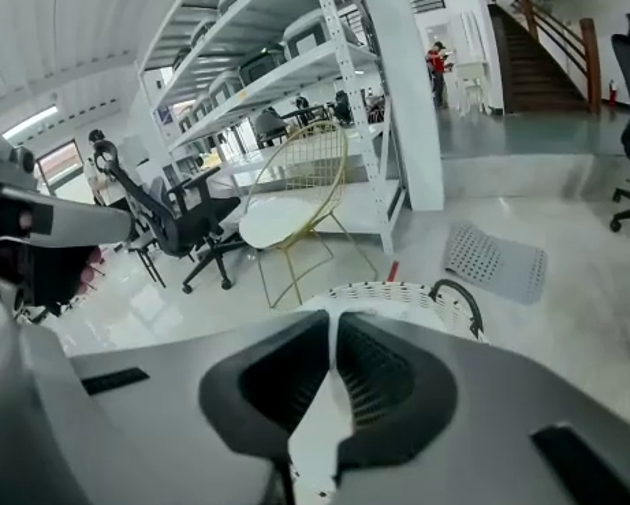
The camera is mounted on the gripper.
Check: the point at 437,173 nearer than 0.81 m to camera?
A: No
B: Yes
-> A
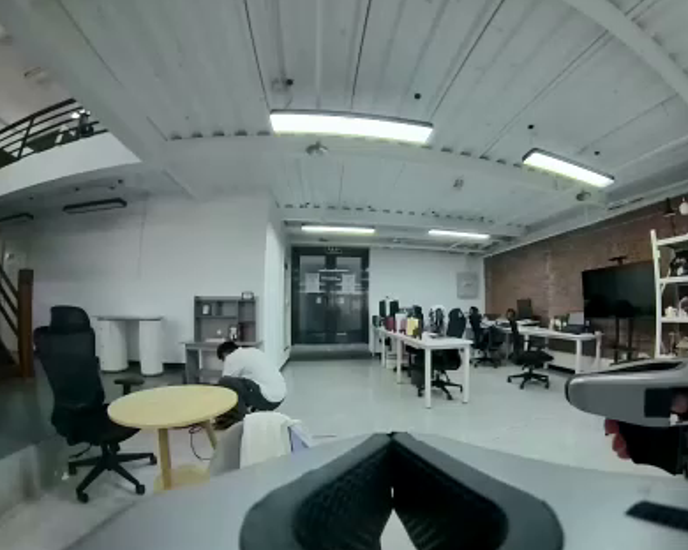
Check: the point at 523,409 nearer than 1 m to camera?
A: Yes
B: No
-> B
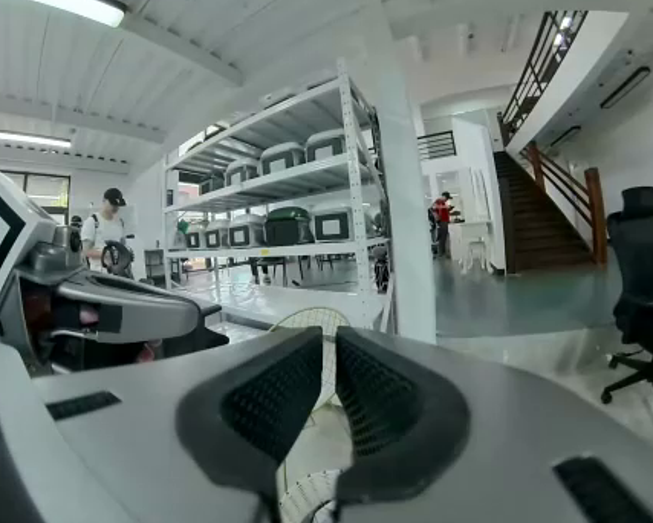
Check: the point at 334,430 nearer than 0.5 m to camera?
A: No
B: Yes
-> A
